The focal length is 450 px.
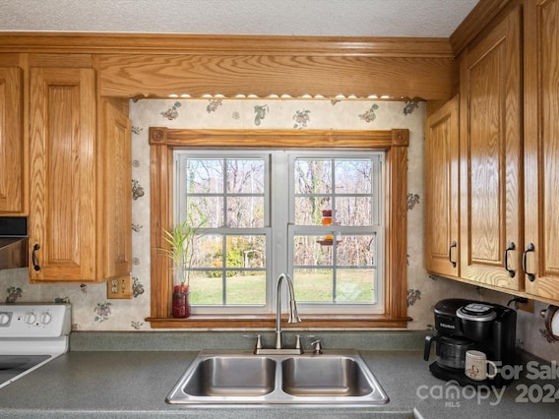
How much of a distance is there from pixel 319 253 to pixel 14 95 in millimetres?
1633

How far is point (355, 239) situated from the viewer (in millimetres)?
2465

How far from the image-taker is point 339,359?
7.09 ft

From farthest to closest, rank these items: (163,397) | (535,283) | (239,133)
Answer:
(239,133) → (163,397) → (535,283)

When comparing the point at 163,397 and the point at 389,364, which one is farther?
the point at 389,364

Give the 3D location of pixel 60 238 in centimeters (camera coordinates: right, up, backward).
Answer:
(-94, -13, -193)

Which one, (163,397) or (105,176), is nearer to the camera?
(163,397)

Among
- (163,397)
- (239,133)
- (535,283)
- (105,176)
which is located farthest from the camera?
(239,133)

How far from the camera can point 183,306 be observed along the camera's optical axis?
231 centimetres

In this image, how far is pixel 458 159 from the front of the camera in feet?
6.19

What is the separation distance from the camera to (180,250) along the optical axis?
7.59ft

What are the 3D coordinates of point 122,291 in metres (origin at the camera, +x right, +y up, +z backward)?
(-0.81, -0.42, -2.30)

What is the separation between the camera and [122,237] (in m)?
2.18

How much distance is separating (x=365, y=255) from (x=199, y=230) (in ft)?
3.01

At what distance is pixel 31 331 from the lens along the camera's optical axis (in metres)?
2.17

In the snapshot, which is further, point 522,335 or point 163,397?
point 522,335

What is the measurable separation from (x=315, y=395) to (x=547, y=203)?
4.43ft

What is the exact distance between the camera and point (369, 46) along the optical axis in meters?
2.00

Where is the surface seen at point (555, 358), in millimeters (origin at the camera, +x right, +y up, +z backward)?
(1069, -577, -1748)

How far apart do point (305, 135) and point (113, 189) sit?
98 cm

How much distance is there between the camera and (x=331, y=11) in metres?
1.75

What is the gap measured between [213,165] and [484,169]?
4.51 ft

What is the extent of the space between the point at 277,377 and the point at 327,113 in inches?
52.0
